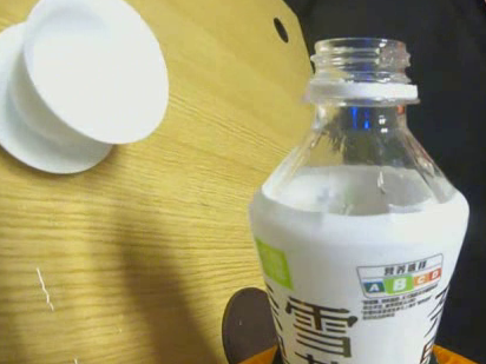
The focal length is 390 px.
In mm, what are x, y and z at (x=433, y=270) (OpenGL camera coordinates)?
(43, -23, -76)

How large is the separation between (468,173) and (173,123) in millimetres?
403

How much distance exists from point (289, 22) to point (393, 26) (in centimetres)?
23.8

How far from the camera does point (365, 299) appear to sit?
76 millimetres

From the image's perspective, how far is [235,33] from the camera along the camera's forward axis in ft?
1.65

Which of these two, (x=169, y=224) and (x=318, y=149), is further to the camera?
(x=169, y=224)

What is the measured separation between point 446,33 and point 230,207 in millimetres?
467

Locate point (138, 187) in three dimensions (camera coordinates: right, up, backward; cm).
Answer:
(-7.6, -0.5, -26.6)

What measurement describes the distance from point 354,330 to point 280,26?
695 mm

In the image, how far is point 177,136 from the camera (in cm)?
32.6

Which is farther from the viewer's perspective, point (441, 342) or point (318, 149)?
point (441, 342)

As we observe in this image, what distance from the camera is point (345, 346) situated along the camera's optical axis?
84 millimetres

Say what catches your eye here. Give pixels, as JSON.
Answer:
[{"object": "water bottle", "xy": [360, 258]}, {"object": "teacup", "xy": [95, 64]}]

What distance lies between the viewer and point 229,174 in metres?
0.37

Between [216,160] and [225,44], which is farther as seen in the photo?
[225,44]

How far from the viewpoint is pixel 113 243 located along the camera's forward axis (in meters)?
0.23

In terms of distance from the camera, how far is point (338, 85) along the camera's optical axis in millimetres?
85

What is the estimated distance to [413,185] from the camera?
3.11 inches
